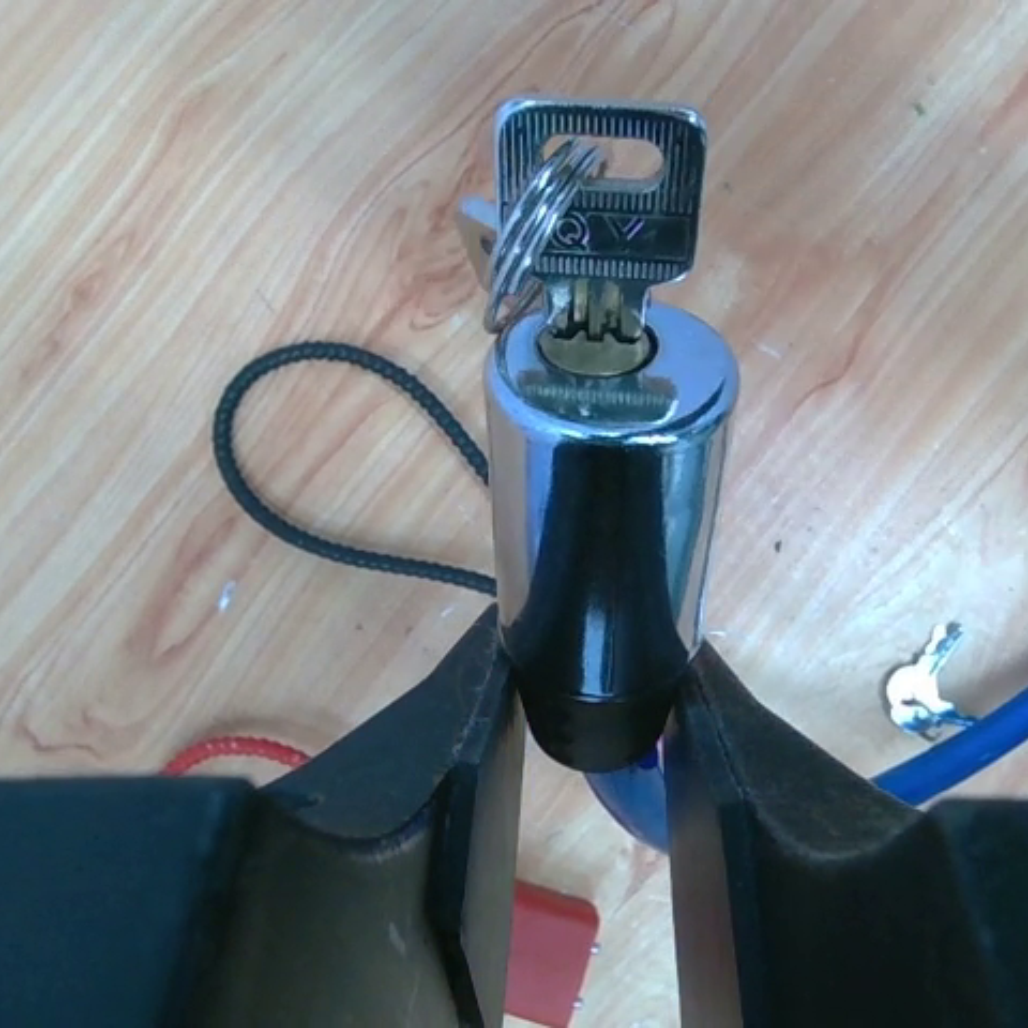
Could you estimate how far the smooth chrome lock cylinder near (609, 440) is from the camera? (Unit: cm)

It's roughly 8.4 cm from the lens.

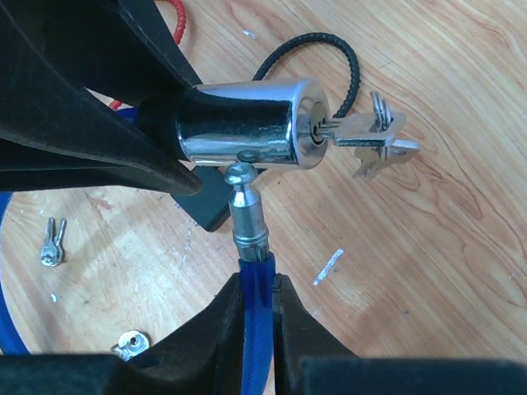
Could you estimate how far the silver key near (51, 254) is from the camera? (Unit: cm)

It's roughly 28.2 cm from the lens.

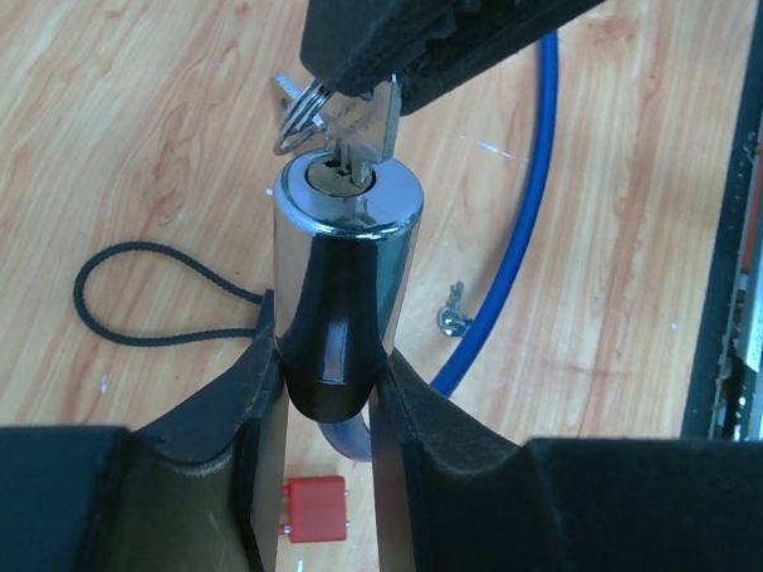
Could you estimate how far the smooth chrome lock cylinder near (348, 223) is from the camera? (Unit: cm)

It's roughly 8.4 cm from the lens.

